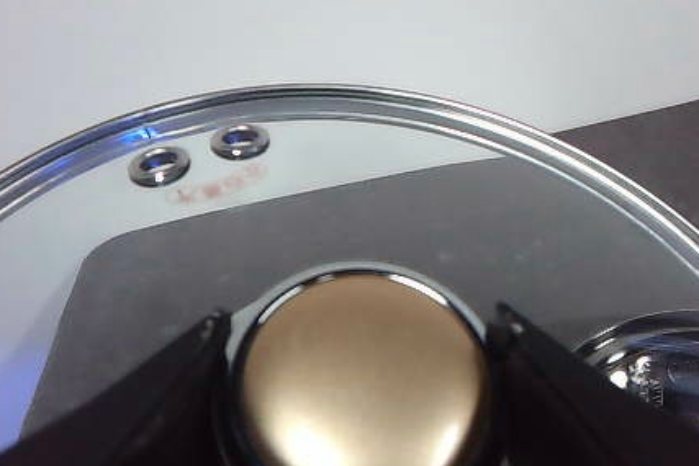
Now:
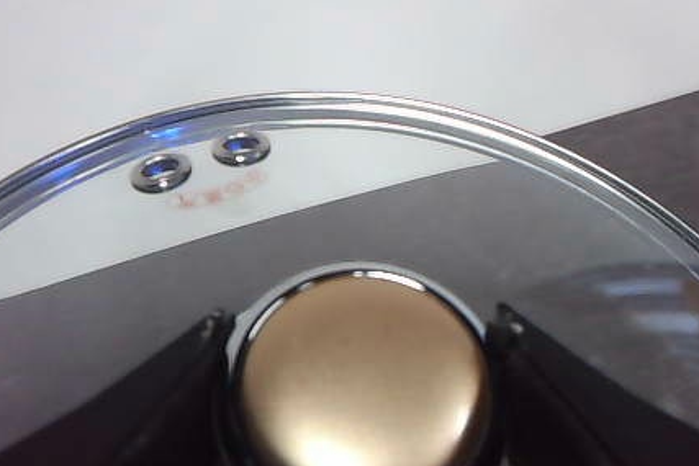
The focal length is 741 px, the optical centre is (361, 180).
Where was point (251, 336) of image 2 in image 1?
moved
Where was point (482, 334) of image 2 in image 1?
on the gripper
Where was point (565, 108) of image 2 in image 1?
out of view
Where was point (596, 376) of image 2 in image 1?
on the gripper
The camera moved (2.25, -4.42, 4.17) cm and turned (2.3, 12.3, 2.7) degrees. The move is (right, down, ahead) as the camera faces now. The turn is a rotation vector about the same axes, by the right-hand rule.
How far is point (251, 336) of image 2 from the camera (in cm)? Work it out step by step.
Match in image 1: it moved, so can't triangulate
Estimated depth ≈ 10.6 cm
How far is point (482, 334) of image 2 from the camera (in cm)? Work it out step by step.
Match in image 1: it moves with the camera, so can't triangulate
Estimated depth ≈ 10.8 cm
